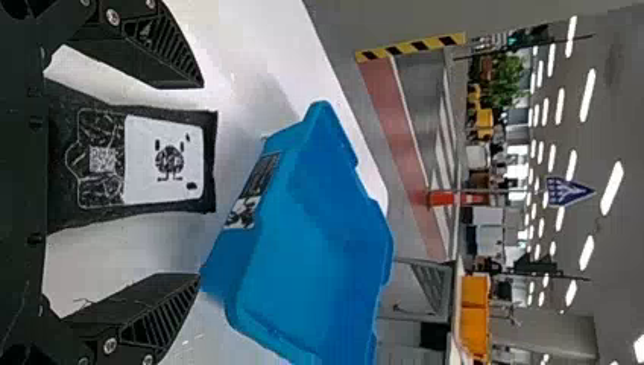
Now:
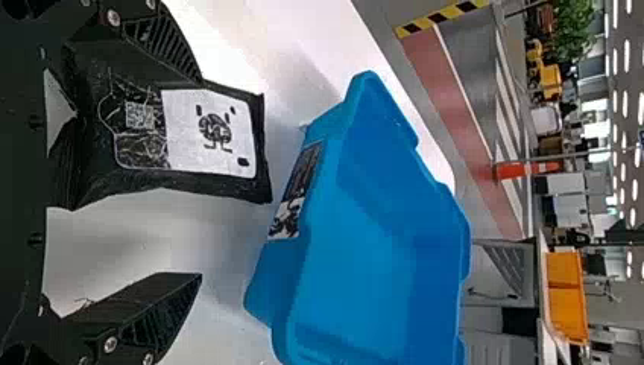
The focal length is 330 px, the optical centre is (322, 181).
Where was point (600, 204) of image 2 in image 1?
[513, 237]
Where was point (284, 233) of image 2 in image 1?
[240, 224]
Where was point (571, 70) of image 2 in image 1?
[502, 116]
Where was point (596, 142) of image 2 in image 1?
[515, 182]
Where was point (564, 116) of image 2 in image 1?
[492, 155]
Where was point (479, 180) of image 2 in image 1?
[414, 204]
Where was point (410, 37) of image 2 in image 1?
[368, 63]
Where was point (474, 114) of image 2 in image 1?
[417, 144]
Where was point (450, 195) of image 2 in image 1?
[379, 209]
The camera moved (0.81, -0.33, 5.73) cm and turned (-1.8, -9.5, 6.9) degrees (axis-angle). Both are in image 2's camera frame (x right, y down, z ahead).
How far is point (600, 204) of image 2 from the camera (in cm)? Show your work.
Match in image 1: (513, 237)
Lens distortion: small
Corrected for the turn = (513, 237) rotated by (1.8, 9.5, -6.9) degrees = (599, 203)
Shift in x = 599 - 600 = -1 px, too small to triangulate
Depth by eye ≈ 636.1 cm
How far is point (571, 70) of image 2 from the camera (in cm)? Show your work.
Match in image 1: (502, 116)
Lens distortion: small
Corrected for the turn = (502, 116) rotated by (1.8, 9.5, -6.9) degrees = (571, 70)
Shift in x = 571 - 571 = 0 px, too small to triangulate
Depth by eye ≈ 695.8 cm
